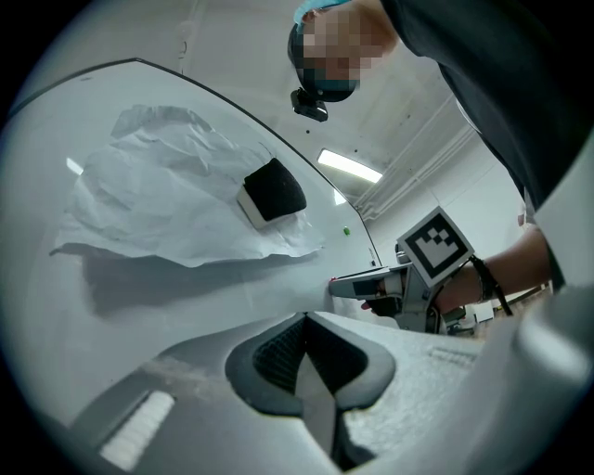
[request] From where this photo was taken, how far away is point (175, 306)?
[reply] ~72 millimeters
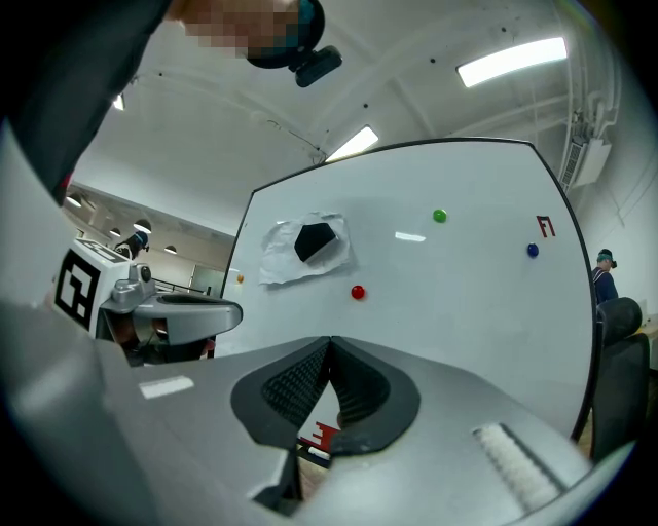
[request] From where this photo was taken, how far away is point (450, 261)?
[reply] ~269 millimeters
